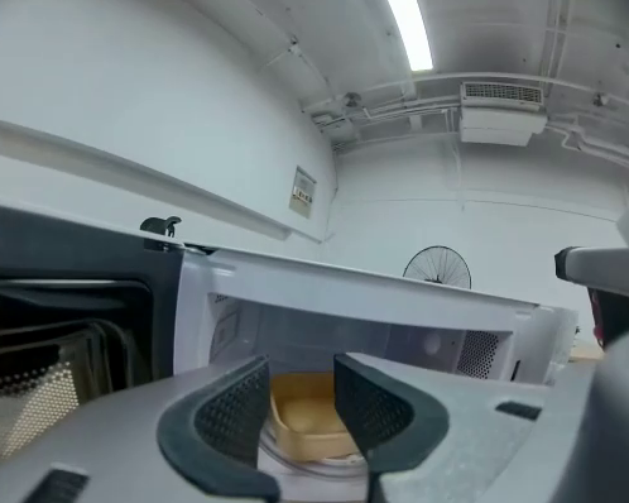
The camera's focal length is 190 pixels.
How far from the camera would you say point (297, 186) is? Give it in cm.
235.4 cm
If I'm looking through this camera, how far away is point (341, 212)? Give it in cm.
296.9 cm
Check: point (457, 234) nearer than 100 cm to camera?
no
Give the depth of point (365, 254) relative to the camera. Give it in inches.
104.4 in
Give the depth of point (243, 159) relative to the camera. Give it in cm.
164.0 cm
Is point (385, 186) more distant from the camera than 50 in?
yes
